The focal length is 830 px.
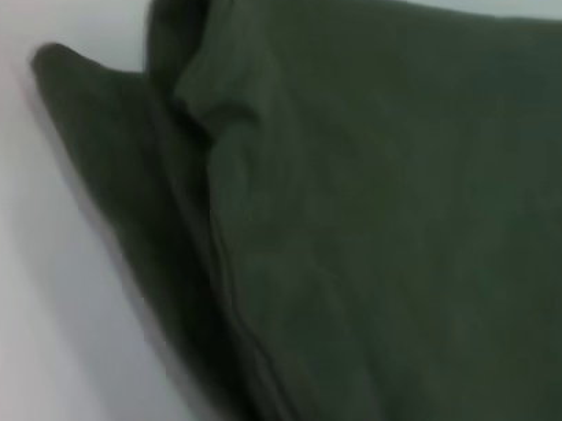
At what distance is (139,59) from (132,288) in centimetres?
9.7

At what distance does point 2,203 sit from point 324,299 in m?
0.091

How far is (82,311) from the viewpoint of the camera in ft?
0.698

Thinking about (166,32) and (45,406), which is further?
(166,32)

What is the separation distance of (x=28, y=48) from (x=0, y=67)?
1.4 cm

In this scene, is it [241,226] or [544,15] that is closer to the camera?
[241,226]

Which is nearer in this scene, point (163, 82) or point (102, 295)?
point (102, 295)

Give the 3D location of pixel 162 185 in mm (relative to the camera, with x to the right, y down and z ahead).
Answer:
(-35, -7, 251)

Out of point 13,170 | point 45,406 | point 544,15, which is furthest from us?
point 544,15

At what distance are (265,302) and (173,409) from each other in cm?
3.9

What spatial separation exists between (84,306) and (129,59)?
0.342 ft

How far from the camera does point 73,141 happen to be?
0.811 ft

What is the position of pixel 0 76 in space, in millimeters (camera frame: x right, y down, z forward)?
(-83, -40, 256)

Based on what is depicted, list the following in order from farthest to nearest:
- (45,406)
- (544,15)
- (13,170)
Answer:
1. (544,15)
2. (13,170)
3. (45,406)

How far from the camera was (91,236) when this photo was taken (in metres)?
0.230

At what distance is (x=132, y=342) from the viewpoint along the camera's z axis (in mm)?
213

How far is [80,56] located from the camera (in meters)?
0.270

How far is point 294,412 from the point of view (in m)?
0.216

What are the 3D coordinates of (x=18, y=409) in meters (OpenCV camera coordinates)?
(-0.059, 0.045, 0.189)

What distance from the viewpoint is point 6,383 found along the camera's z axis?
0.630 feet

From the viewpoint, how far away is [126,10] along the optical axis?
30.3 cm

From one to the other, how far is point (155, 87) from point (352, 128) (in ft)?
0.222

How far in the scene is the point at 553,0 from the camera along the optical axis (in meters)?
0.486
